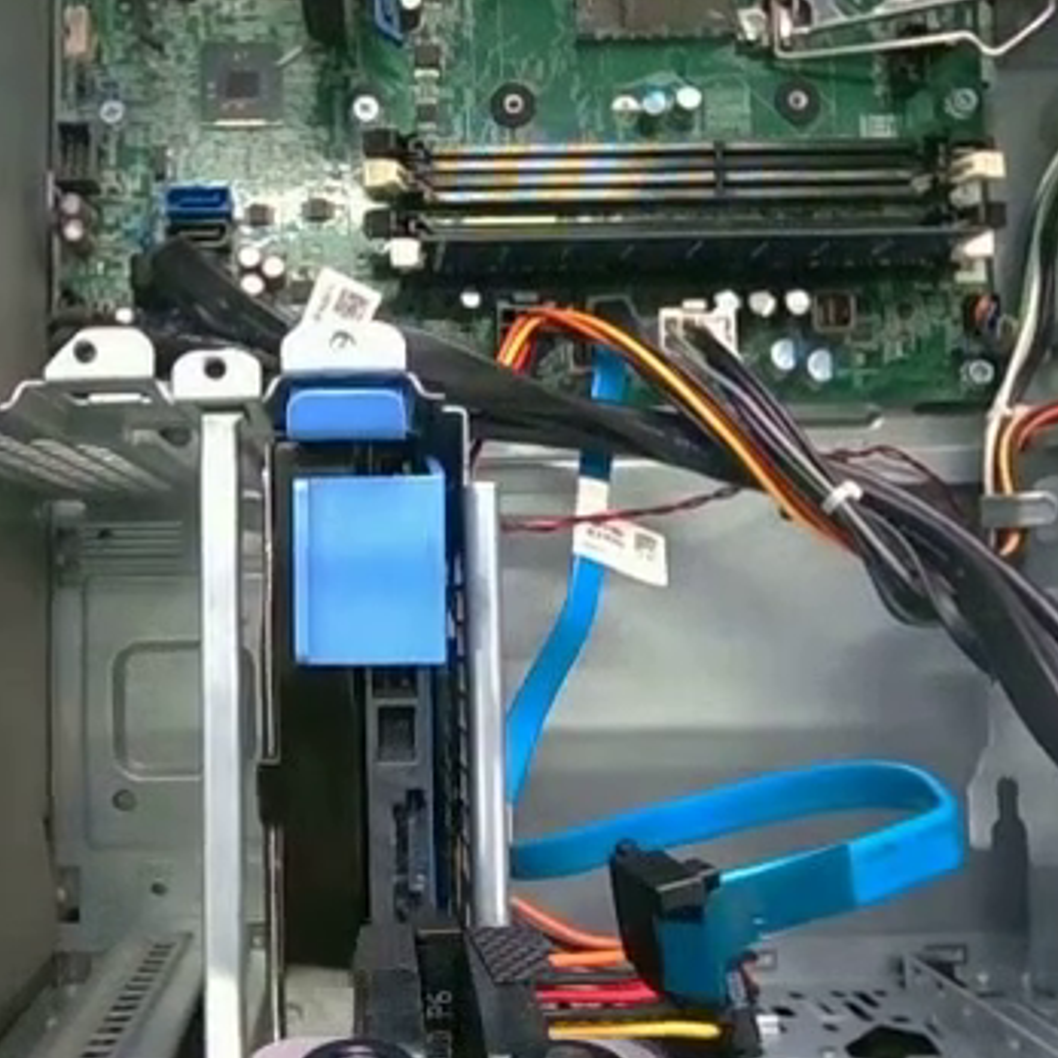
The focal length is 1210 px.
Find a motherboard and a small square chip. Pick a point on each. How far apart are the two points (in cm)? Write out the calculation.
Motherboard: pixel (422, 44), depth ~ 31.7 cm
Small square chip: pixel (239, 68), depth ~ 31.6 cm
Difference in the image plane ~ 4.9 cm
Depth difference = 31.7 - 31.6 = 0.1 cm
Total distance = sqrt(difference in the image plane**2 + depth difference**2) = sqrt(4.9**2 + 0.1**2) = 4.9 cm
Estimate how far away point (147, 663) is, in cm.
32.1
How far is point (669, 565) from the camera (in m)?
0.326
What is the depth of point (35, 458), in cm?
24.0
